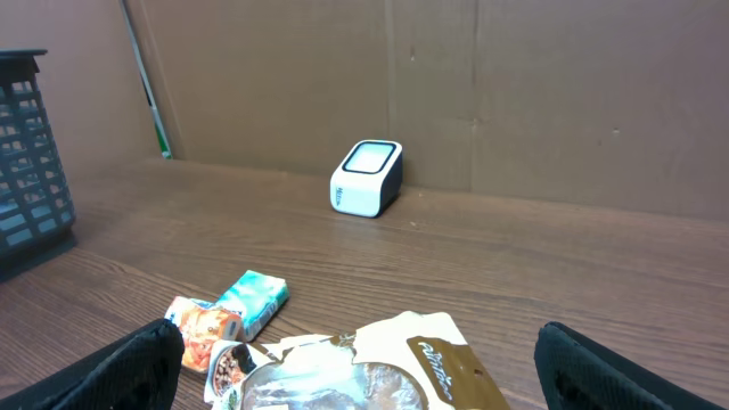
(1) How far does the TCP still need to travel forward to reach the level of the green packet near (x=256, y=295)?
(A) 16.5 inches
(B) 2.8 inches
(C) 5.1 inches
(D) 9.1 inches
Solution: D
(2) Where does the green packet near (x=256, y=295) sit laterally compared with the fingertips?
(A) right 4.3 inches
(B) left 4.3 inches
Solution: B
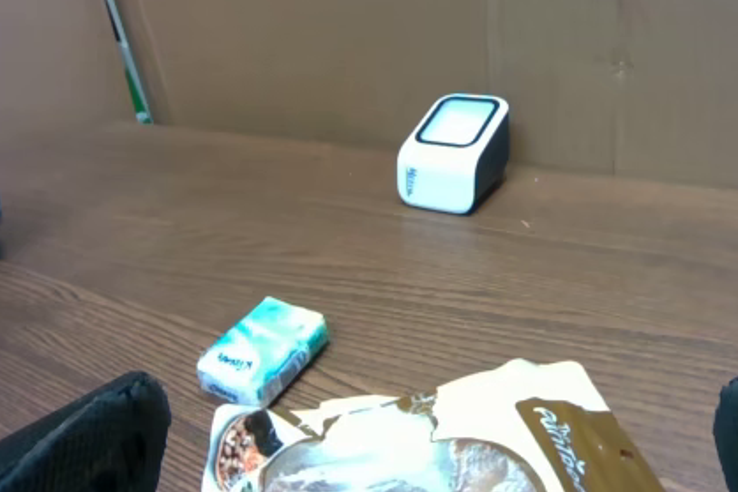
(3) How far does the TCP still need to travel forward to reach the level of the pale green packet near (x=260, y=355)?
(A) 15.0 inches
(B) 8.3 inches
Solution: B
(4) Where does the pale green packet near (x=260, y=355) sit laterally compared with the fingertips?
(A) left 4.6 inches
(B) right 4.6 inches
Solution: A
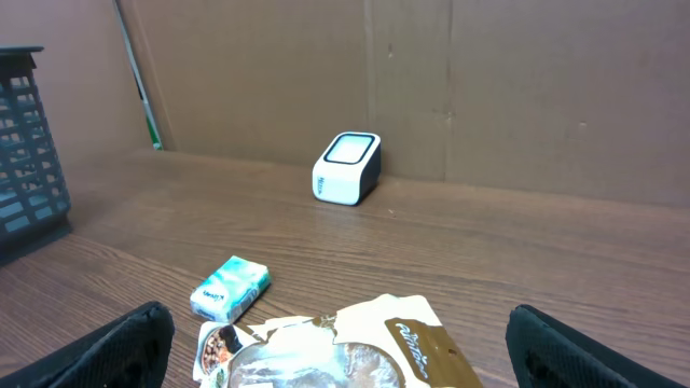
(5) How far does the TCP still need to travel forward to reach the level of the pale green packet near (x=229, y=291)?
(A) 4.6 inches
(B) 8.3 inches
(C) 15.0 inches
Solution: B
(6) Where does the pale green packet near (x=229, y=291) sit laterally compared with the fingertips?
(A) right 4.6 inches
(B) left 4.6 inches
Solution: B
